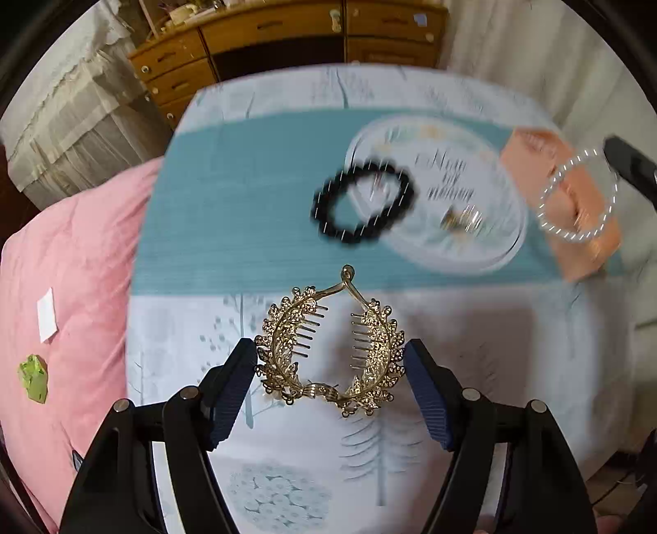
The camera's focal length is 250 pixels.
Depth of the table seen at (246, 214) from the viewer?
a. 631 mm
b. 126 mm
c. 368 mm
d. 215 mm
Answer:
d
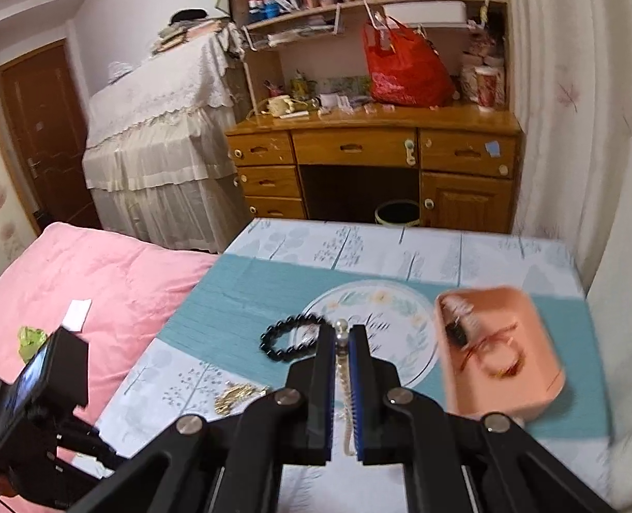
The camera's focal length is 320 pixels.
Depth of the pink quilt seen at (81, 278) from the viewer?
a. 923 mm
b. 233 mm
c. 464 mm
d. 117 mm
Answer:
a
